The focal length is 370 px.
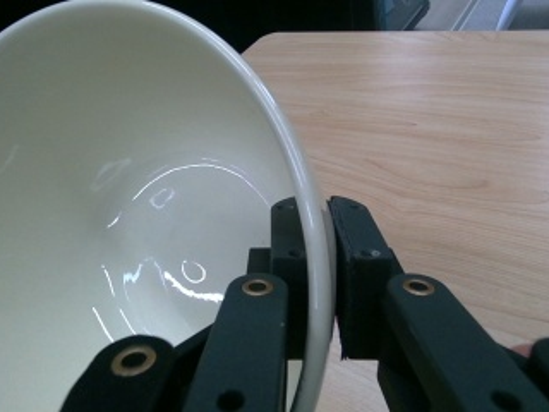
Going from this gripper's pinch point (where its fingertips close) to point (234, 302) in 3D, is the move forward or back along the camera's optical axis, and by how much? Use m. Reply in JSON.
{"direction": "back", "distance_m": 0.044}

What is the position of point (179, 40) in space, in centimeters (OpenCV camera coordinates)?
(-2.7, -4.8, 10.8)

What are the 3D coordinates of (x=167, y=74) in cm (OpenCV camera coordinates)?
(-3.8, -4.7, 13.5)

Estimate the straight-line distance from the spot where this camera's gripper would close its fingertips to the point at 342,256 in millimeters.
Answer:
33

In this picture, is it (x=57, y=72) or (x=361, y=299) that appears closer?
(x=361, y=299)

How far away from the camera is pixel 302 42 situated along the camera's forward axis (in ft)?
1.741

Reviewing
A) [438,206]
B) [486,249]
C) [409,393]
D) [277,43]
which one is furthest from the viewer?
[277,43]

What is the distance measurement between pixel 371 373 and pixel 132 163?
17.0 centimetres

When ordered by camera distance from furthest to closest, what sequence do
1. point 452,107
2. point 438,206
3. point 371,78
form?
1. point 371,78
2. point 452,107
3. point 438,206

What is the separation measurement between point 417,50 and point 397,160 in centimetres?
19.4

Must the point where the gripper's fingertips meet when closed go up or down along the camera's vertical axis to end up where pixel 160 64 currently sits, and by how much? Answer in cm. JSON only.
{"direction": "up", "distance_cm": 5.5}

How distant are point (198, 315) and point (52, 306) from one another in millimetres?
68

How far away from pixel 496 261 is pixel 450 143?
0.396ft

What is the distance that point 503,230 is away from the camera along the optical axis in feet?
0.794

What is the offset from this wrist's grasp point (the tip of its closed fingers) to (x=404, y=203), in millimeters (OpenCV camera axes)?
(87, -8, 169)

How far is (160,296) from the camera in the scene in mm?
172

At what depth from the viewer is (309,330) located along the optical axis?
0.247 feet

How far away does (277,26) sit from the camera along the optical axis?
4.558 ft

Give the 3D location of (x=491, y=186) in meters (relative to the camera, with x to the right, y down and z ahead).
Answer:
(0.160, -0.015, 0.269)

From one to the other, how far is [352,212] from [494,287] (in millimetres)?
171

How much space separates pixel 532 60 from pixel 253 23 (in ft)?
3.960

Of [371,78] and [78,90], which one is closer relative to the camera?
[78,90]

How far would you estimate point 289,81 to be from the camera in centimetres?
46.3

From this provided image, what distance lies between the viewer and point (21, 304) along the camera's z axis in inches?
6.61

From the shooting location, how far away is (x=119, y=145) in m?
0.171

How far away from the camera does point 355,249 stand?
7.7cm

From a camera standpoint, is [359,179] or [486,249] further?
[359,179]
